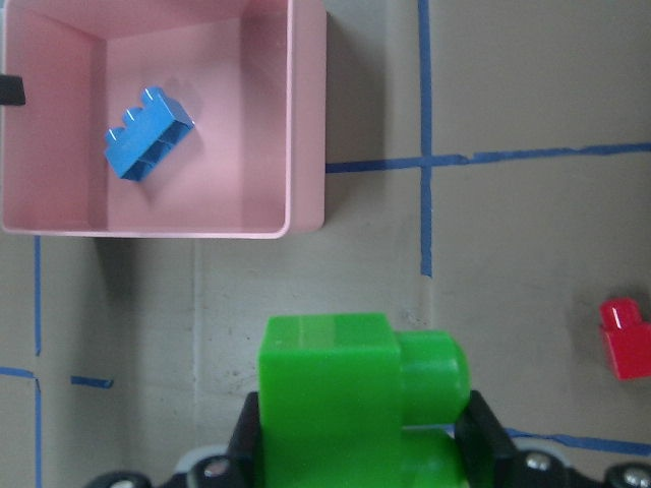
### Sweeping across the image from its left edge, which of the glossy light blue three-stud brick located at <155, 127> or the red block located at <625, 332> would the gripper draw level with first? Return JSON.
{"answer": "the glossy light blue three-stud brick"}

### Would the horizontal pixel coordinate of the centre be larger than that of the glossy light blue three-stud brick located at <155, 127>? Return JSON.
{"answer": "yes"}

